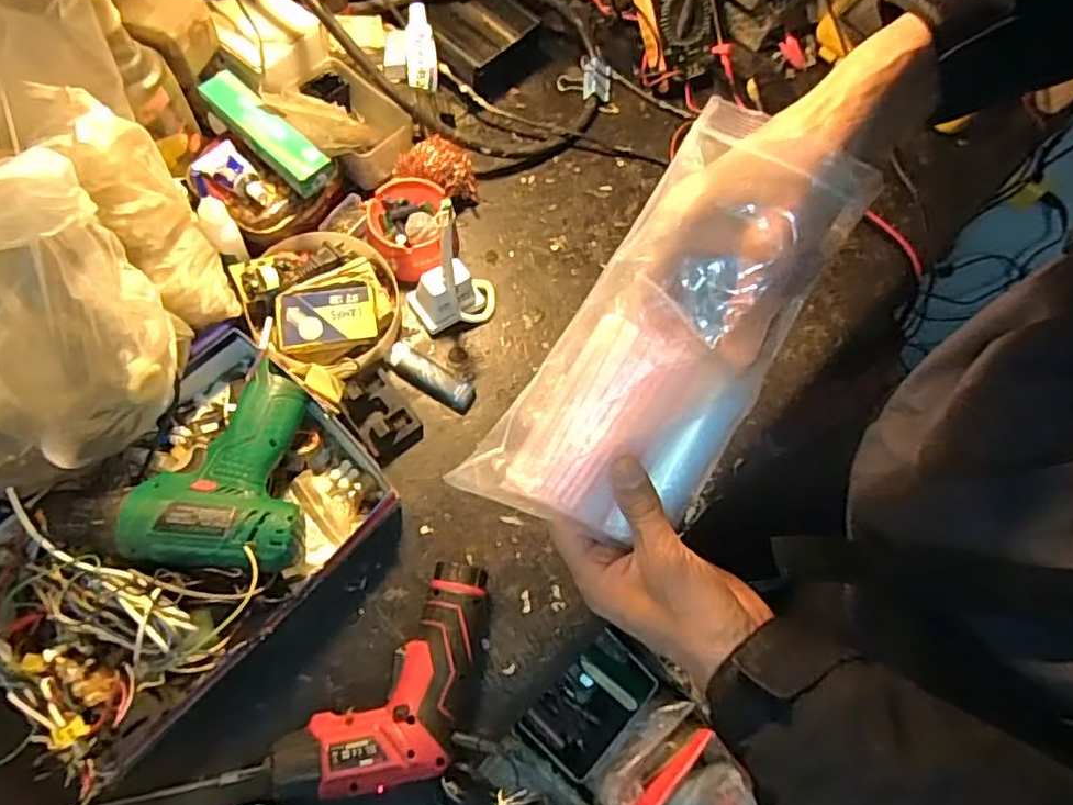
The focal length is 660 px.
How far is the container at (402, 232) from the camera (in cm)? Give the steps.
Edge pixels: (407, 177), (407, 286)
Actual size ≈ 10.3 cm
Size in the image = 286 - 177 = 109 px
Distance from the camera = focal length × actual size / size in the image = 660 × 10.3 / 109 = 62.4 cm
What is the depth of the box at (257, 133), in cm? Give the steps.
Edge pixels: (206, 79), (323, 184)
Actual size ≈ 13.9 cm
Size in the image = √((323 - 206)² + (184 - 79)²) = 157 px
Distance from the camera = focal length × actual size / size in the image = 660 × 13.9 / 157 = 58.4 cm
